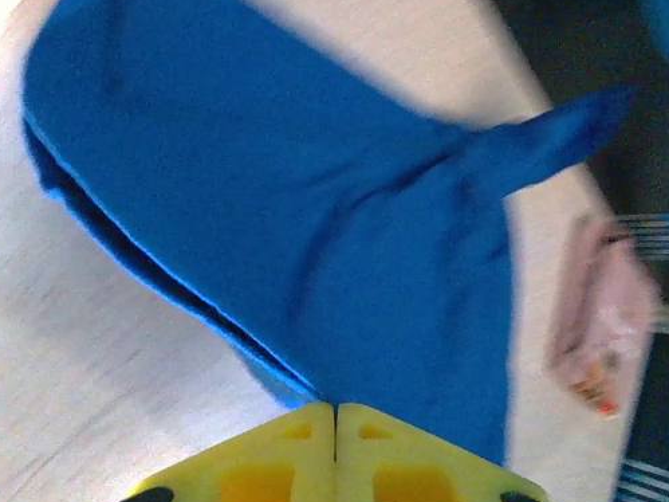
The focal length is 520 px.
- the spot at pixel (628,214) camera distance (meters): 0.725
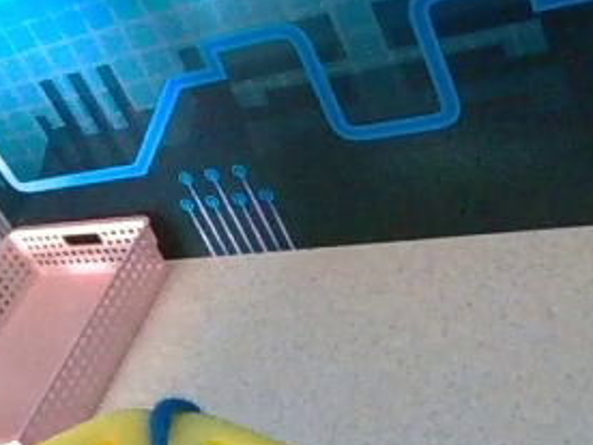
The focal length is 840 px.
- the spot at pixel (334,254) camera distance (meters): 0.990
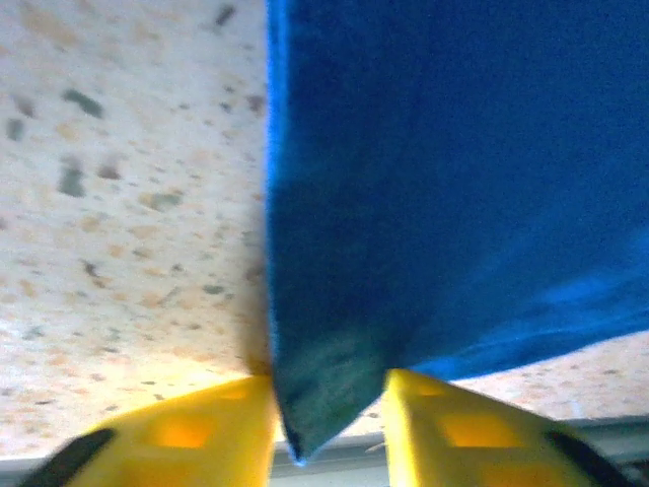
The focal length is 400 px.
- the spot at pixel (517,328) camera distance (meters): 0.099
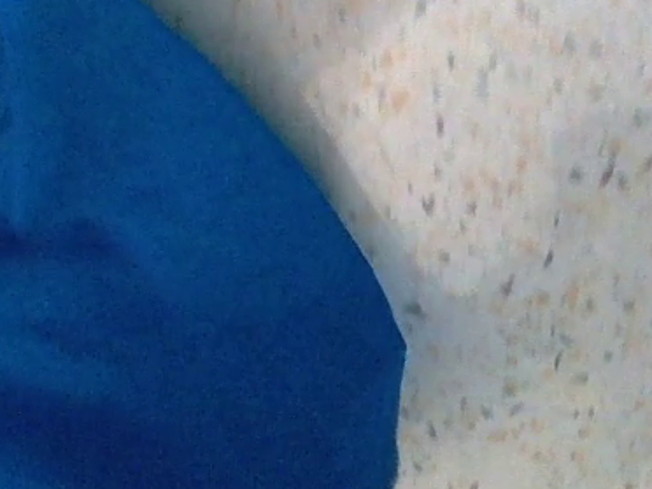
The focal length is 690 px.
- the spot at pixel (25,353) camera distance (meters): 0.198
